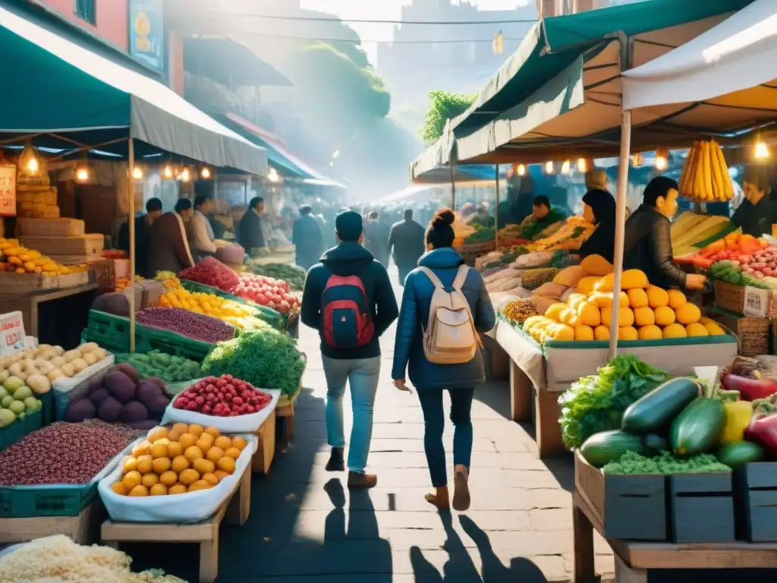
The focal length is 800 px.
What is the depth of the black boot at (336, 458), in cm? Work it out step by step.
Endpoints: (334, 447), (334, 471)
True size ≈ 18.3 cm
Size in pixels = 471 − 447 = 24 px
Distance from the camera = focal length × true size / size in pixels = 800 × 18.3 / 24 = 610.0 cm
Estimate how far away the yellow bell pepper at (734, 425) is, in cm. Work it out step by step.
Endpoints: (740, 400), (734, 442)
True size ≈ 19.3 cm
Size in pixels = √((740 − 734)² + (442 − 400)²) = 42 px
Distance from the camera = focal length × true size / size in pixels = 800 × 19.3 / 42 = 367.6 cm
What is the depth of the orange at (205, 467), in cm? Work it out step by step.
Endpoints: (193, 467), (215, 467)
True size ≈ 12.4 cm
Size in pixels = 215 − 193 = 22 px
Distance from the camera = focal length × true size / size in pixels = 800 × 12.4 / 22 = 450.9 cm
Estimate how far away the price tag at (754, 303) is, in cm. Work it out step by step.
Endpoints: (756, 287), (756, 317)
True size ≈ 22.5 cm
Size in pixels = 317 − 287 = 30 px
Distance from the camera = focal length × true size / size in pixels = 800 × 22.5 / 30 = 600.0 cm
